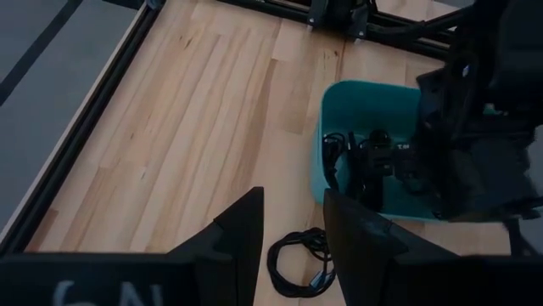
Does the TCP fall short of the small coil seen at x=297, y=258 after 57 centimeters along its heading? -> No
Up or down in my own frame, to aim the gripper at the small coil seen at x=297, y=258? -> Down
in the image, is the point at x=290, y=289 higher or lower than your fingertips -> Lower
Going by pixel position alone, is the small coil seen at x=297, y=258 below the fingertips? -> Yes
